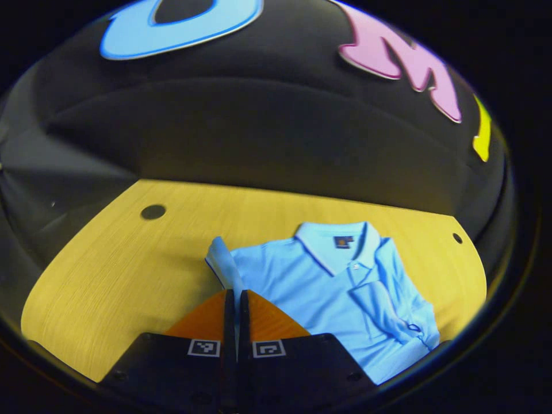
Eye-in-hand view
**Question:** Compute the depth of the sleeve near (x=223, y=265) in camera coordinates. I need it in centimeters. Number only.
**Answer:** 15.8

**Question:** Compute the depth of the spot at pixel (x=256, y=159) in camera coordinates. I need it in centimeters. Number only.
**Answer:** 34.6

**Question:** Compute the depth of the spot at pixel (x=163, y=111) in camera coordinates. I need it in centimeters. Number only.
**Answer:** 24.0

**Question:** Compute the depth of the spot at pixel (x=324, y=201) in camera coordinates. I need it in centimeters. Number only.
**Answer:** 41.8

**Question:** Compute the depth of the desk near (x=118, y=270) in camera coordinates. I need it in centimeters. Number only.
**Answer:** 17.8

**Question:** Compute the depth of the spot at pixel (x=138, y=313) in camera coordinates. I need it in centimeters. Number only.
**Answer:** 13.7

